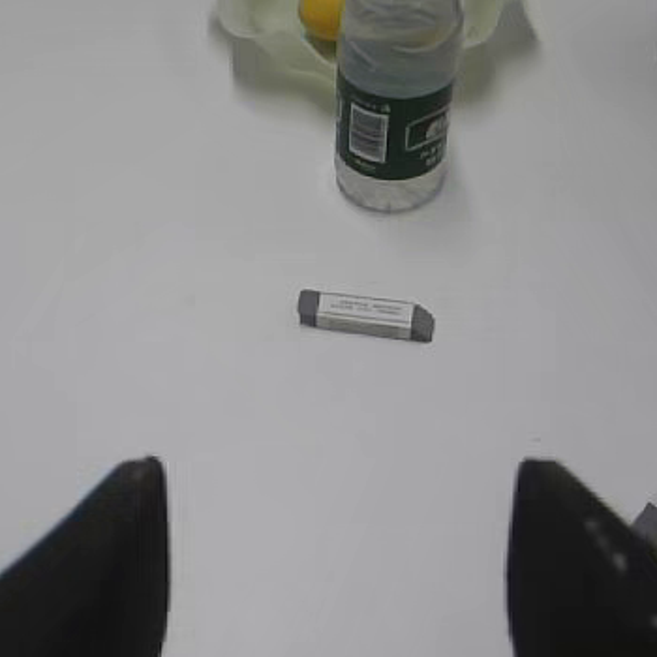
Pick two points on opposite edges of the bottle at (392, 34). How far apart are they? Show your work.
Physical size ≈ 5.5 cm
Opposite edges: (341, 31), (461, 40)
Apparent size = √((461 − 341)² + (40 − 31)²) = 120 px
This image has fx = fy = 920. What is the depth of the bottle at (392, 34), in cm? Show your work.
Distance from the camera = focal length × physical size / apparent size = 920 × 5.5 / 120 = 42.2 cm
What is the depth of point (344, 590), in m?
0.355
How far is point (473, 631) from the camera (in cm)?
34.5
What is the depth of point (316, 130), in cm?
53.6
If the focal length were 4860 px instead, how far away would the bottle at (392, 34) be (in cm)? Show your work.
Distance from the camera = focal length × physical size / apparent size = 4860 × 5.5 / 120 = 222.8 cm
